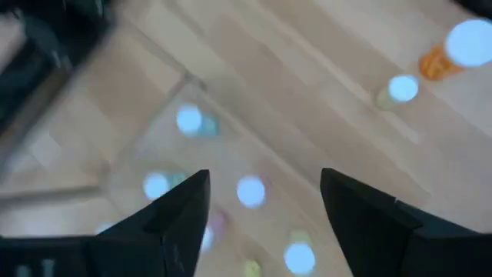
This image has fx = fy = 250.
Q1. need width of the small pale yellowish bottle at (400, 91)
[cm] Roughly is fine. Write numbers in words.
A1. three centimetres

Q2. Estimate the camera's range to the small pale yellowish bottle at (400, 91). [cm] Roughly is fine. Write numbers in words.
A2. twenty-five centimetres

